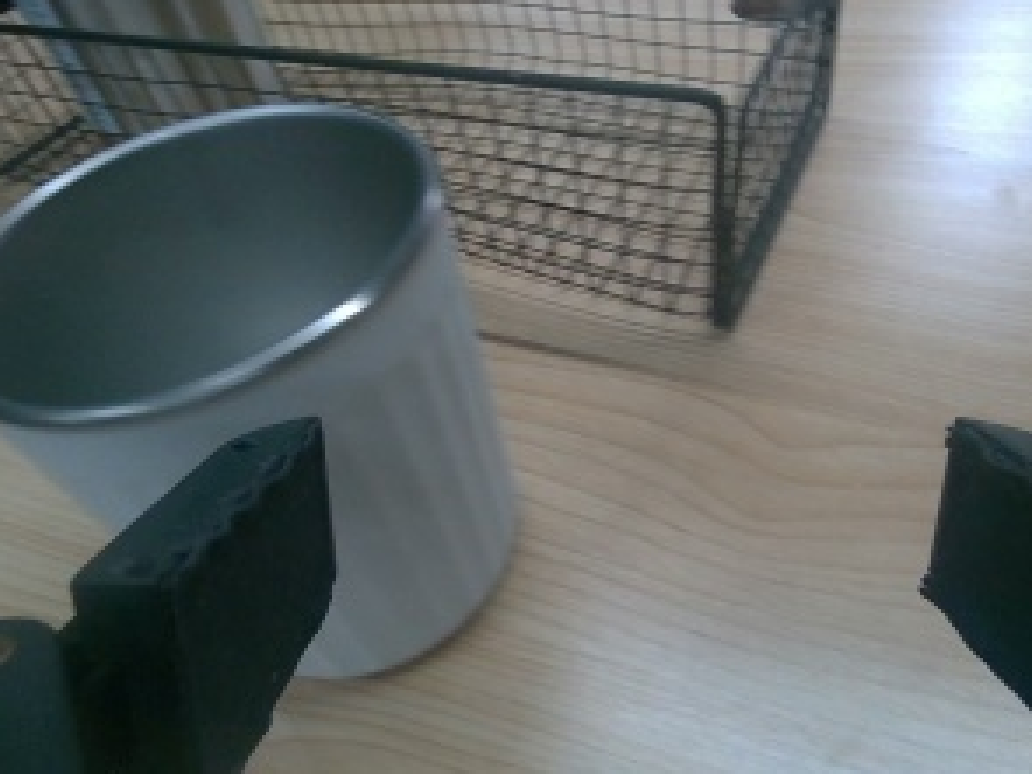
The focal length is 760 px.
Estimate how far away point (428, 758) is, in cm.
16.7
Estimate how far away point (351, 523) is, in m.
0.13
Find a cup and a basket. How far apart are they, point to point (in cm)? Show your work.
Cup: pixel (208, 295), depth ≈ 17.8 cm
Basket: pixel (578, 218), depth ≈ 29.1 cm
Difference across the image ≈ 10.1 cm
Depth difference = 29.1 − 17.8 = 11.3 cm
Total distance = √(difference across the image² + depth difference²) = √(10.1² + 11.3²) = 15.2 cm
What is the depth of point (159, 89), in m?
0.31
